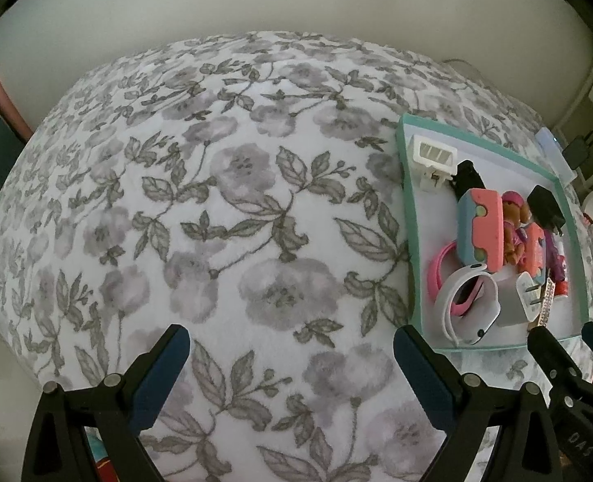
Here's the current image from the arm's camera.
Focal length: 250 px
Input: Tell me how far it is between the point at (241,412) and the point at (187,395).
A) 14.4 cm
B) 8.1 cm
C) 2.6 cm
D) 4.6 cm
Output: D)
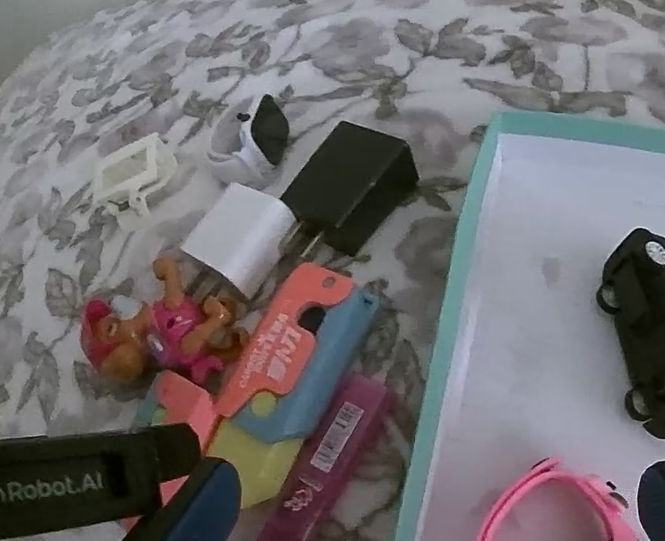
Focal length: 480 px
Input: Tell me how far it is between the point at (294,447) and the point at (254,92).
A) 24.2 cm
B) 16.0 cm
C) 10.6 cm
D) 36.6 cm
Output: A)
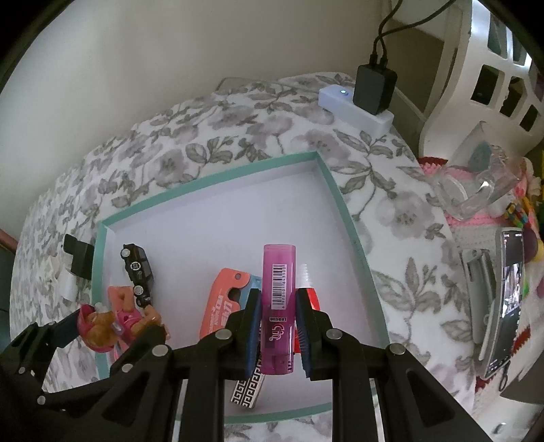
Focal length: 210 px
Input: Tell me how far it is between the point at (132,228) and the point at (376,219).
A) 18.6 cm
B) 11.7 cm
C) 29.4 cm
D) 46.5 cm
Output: C)
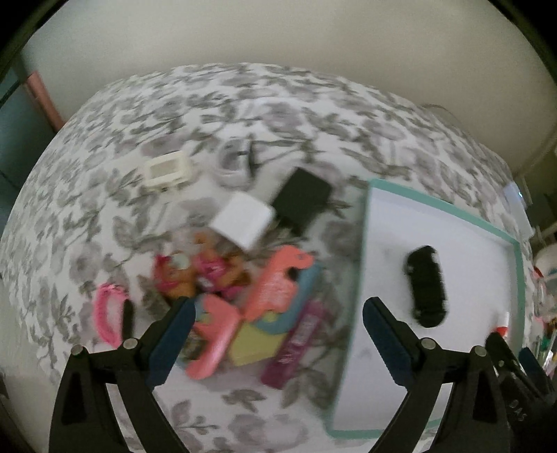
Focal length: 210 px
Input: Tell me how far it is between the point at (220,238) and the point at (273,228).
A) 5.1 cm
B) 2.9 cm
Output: A)
